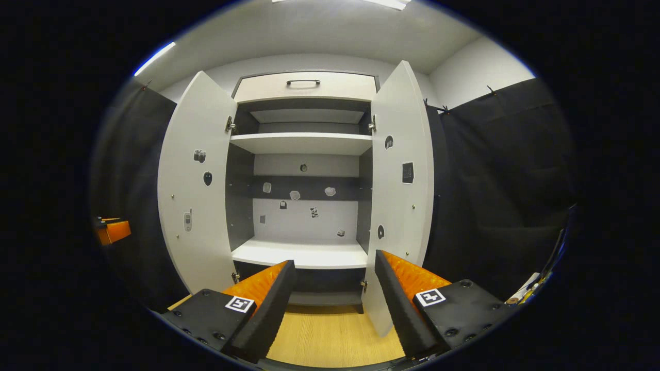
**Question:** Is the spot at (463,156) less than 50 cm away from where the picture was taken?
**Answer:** Nope

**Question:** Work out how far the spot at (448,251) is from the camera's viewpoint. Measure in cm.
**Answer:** 94.8 cm

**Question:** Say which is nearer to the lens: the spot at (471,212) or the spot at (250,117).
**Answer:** The spot at (250,117)

